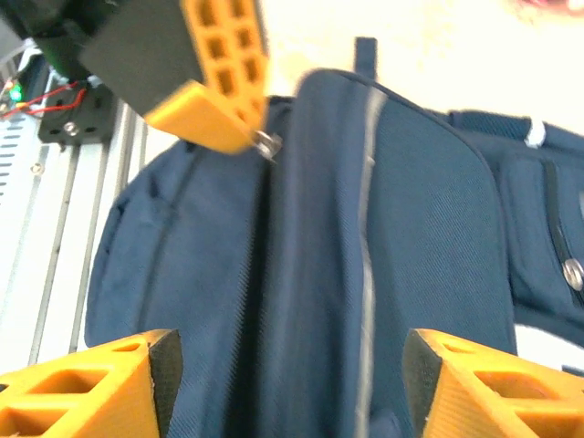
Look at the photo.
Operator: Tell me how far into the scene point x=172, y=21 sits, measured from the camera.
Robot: 11.4 cm.
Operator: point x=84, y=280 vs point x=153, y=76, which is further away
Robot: Point x=84, y=280.
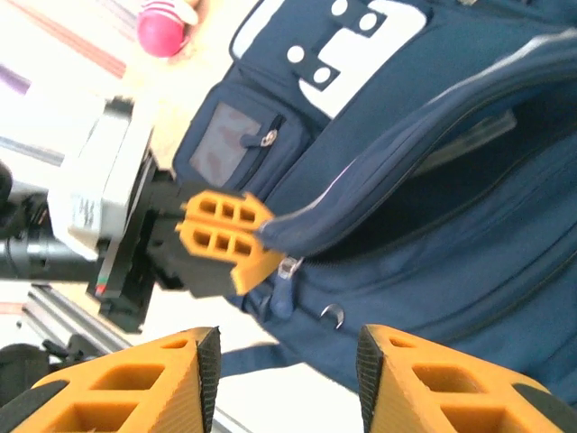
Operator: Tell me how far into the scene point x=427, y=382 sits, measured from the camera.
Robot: 7.3 cm.
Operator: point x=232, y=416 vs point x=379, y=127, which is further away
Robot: Point x=232, y=416.
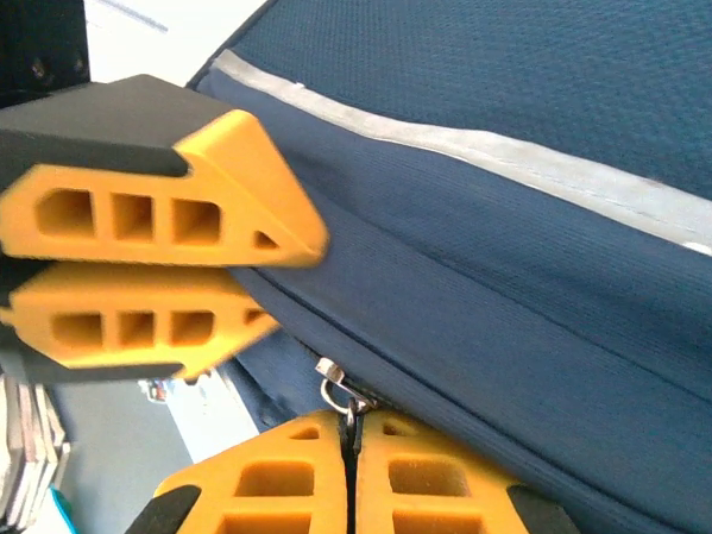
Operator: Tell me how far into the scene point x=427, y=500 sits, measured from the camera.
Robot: 6.1 cm.
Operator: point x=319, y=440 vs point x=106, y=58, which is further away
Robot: Point x=106, y=58.
